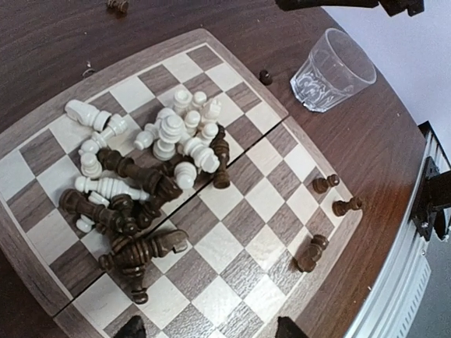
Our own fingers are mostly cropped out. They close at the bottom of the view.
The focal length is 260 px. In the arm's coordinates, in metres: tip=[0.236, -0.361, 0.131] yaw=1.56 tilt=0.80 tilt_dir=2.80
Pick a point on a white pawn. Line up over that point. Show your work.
White pawn: at (81, 112)
Where the gripper would land: (169, 306)
Gap right in the image ≈ -0.081 m
Gap up in the image ≈ 0.136 m
Image right, in the arm's axes = (cos(yaw), sin(yaw)) = (cos(1.56), sin(1.56)) = (0.011, 1.000)
Image up, in the arm's axes = (-sin(yaw), cos(yaw)) = (-1.000, 0.011)
Move = gap right × image right + gap up × image up = -0.081 × (0.011, 1.000) + 0.136 × (-1.000, 0.011) = (-0.137, -0.080) m
New position = tip + move = (0.236, -0.361) + (-0.137, -0.080) = (0.099, -0.441) m
Length of the move = √((-0.137)² + (-0.080)²) = 0.159 m
Already lined up (within 0.02 m)? 0.159 ≥ 0.02, so no
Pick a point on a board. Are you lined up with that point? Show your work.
Board: at (218, 293)
Where the gripper would land: (169, 306)
Gap right in the image ≈ 0.037 m
Gap up in the image ≈ 0.009 m
Image right, in the arm's axes = (cos(yaw), sin(yaw)) = (cos(1.56), sin(1.56)) = (0.011, 1.000)
Image up, in the arm's axes = (-sin(yaw), cos(yaw)) = (-1.000, 0.011)
Move = gap right × image right + gap up × image up = 0.037 × (0.011, 1.000) + 0.009 × (-1.000, 0.011) = (-0.009, 0.037) m
New position = tip + move = (0.236, -0.361) + (-0.009, 0.037) = (0.227, -0.324) m
Length of the move = √((-0.009)² + 0.037²) = 0.038 m
Lined up (within 0.02 m)? 0.038 ≥ 0.02, so no
